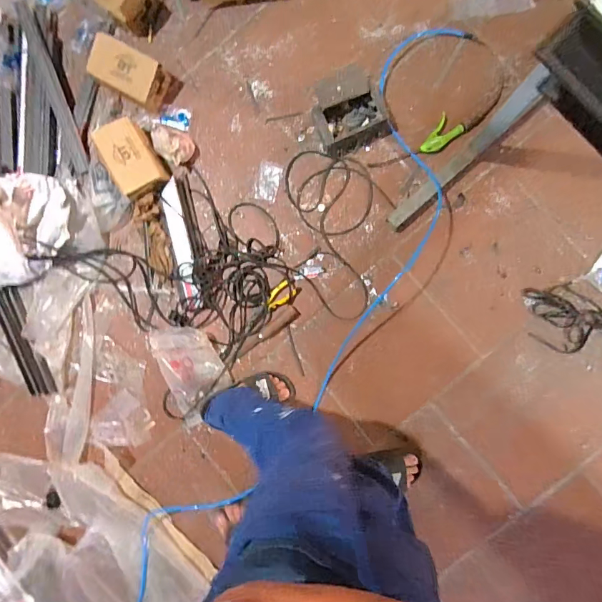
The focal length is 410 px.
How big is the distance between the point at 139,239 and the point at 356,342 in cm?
71.6

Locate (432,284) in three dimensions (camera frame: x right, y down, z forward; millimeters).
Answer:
(372, -46, 1167)

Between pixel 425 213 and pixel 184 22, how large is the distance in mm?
915

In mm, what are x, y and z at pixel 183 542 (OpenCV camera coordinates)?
(-341, 701, 1194)

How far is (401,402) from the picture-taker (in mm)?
1208

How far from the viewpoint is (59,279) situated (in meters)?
1.211

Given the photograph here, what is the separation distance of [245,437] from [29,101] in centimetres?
117.6

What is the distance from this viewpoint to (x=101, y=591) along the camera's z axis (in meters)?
1.192

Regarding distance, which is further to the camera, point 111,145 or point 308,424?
point 111,145

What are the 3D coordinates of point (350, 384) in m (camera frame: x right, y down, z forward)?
(0.145, 0.243, 1.202)

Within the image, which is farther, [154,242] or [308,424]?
[154,242]

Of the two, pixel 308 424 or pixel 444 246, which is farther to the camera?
pixel 444 246

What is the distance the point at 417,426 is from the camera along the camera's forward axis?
1.195 metres

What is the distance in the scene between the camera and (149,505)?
120.7 cm

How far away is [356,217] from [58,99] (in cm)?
95.1

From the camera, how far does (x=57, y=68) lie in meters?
1.229

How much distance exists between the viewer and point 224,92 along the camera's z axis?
121.8 centimetres

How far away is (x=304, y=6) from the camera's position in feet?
3.936

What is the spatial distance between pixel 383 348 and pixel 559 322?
1.616ft

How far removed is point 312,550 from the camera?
483 mm

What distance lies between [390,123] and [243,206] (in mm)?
488
